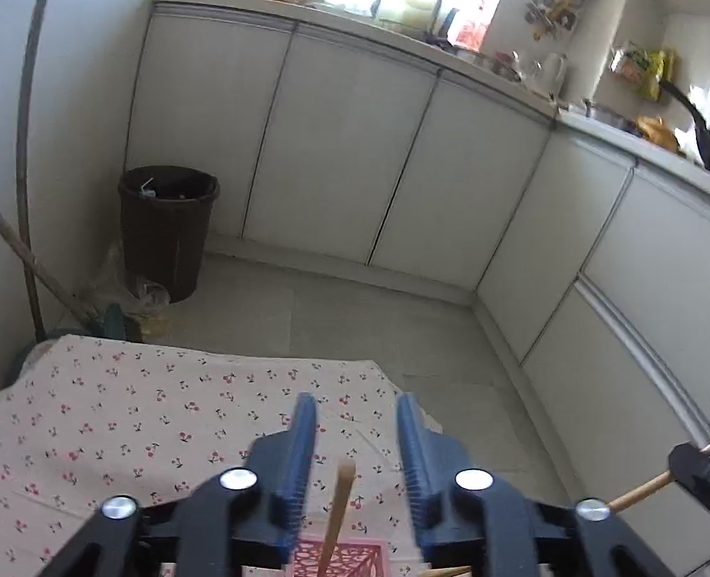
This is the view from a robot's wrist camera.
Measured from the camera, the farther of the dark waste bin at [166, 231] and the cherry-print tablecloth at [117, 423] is the dark waste bin.
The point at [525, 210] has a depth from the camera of 1146 millimetres.
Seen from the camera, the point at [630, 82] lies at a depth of 1113 millimetres.
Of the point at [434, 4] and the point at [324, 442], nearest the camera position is the point at [324, 442].
